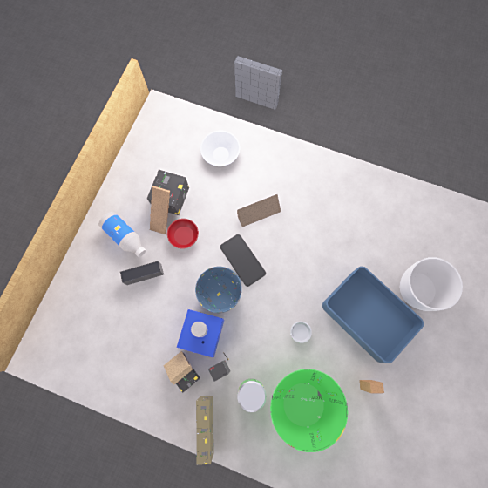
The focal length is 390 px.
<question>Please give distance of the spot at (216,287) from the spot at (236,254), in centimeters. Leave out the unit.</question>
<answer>11.8</answer>
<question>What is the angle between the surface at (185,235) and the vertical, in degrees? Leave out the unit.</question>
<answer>90</answer>
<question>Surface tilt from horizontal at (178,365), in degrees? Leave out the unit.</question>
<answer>46</answer>
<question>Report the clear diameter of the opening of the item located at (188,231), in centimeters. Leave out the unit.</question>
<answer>9.0</answer>
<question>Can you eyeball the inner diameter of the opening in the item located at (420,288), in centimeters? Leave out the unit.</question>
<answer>13.6</answer>
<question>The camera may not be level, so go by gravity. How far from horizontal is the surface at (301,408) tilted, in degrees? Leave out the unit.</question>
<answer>0</answer>
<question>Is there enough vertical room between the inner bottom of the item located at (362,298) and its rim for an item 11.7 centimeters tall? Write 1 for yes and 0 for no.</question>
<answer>0</answer>
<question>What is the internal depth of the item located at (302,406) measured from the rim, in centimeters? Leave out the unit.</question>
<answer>9.6</answer>
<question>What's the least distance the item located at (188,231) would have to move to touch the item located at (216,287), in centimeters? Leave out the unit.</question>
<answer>9.9</answer>
